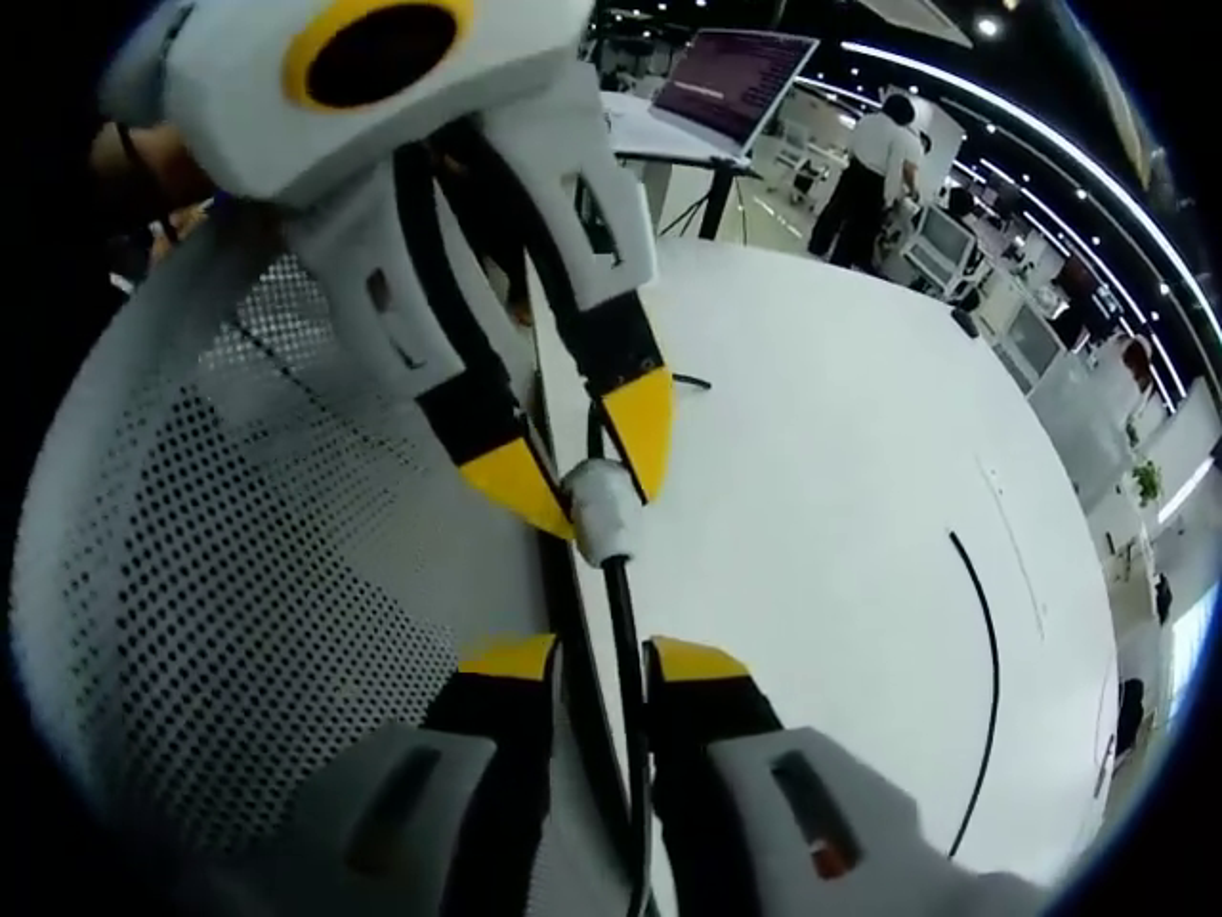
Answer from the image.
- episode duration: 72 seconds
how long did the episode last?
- the episode lasted 72 seconds.
- How wide is the thing at column 598, row 512, for grasping purposes?
- 1.9 centimetres, roughly.
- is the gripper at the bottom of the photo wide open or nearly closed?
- nearly closed
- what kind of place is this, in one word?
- office
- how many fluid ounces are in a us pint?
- 16 fluid ounces
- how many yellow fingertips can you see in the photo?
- there are four yellow fingertips.
